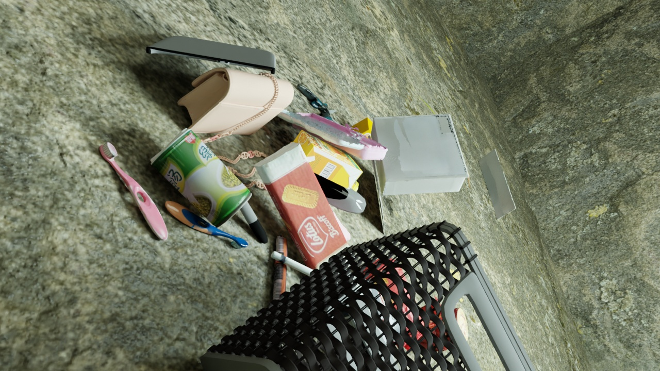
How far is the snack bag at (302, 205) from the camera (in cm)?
74.6
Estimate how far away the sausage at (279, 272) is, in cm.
70.5
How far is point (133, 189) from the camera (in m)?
0.557
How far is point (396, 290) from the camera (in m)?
0.847
